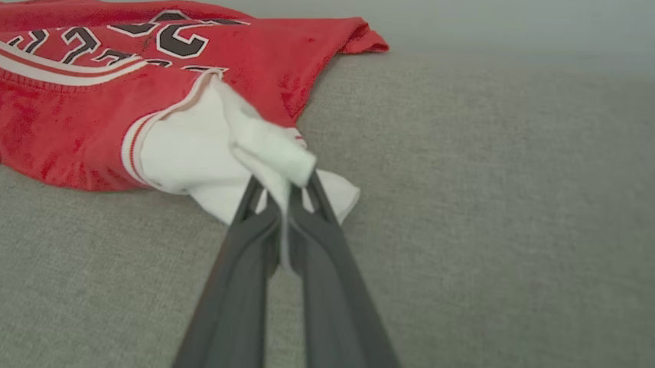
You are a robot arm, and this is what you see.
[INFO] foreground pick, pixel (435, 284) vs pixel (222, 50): pixel (435, 284)
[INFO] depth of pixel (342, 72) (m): 0.288
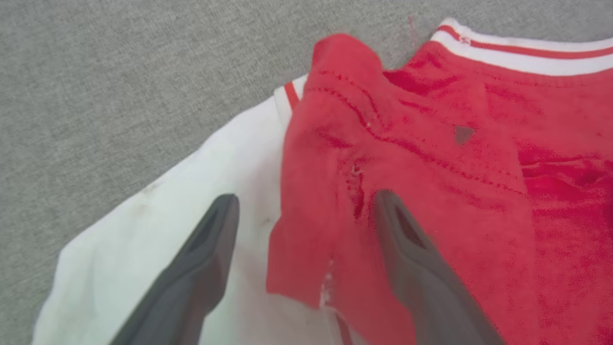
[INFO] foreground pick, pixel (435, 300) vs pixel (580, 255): pixel (435, 300)
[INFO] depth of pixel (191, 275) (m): 0.075
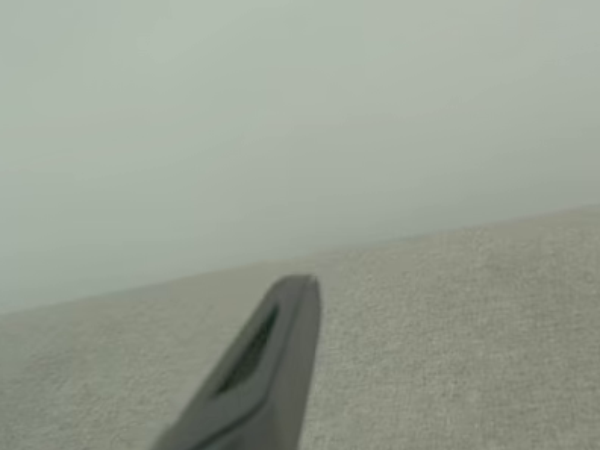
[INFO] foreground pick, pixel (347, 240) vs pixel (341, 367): pixel (341, 367)
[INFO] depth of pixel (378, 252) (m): 0.512
